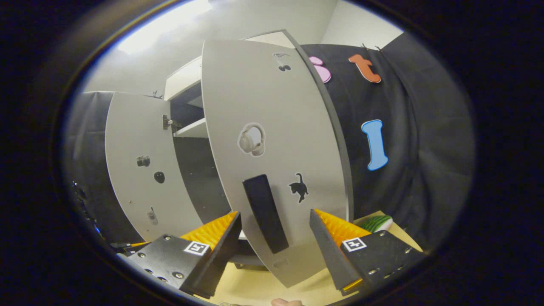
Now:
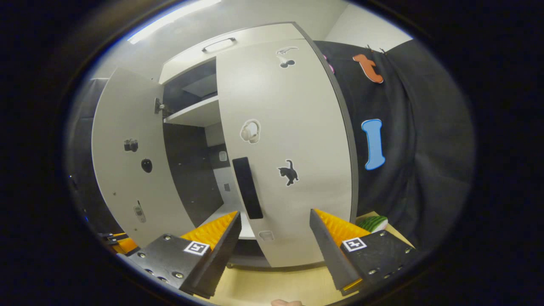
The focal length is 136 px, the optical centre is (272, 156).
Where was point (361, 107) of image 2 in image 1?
[360, 108]
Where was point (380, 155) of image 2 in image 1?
[382, 155]
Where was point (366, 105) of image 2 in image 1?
[366, 106]
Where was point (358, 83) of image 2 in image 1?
[356, 84]
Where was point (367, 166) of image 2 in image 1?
[370, 167]
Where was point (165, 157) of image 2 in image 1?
[178, 168]
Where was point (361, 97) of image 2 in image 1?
[359, 99]
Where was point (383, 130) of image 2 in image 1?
[384, 130]
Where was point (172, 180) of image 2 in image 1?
[185, 188]
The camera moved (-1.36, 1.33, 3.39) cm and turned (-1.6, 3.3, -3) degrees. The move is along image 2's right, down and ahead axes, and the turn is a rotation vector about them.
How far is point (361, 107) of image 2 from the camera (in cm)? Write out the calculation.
Match in image 1: (360, 108)
Lens distortion: too large to triangulate
Estimated depth ≈ 54.7 cm
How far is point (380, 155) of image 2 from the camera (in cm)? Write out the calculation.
Match in image 1: (382, 155)
Lens distortion: too large to triangulate
Estimated depth ≈ 58.1 cm
